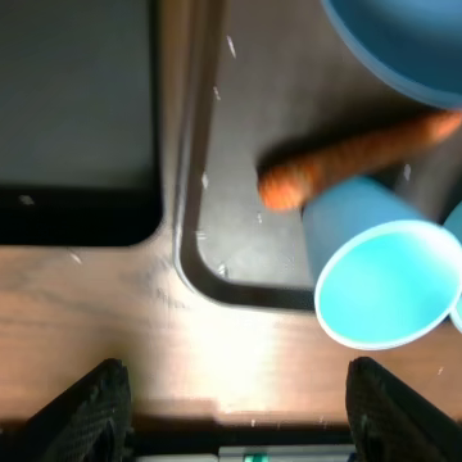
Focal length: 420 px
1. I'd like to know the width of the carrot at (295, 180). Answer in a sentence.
From the image, the width of the carrot at (295, 180) is estimated at 23 millimetres.
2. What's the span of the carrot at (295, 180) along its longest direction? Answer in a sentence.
Physically, the carrot at (295, 180) is about 120 millimetres in length.
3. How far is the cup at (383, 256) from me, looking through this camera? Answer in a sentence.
Relative to the camera, the cup at (383, 256) sits at a depth of 255 millimetres.
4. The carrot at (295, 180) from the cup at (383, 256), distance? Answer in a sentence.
Going straight from the carrot at (295, 180) to the cup at (383, 256) covers 72 millimetres.
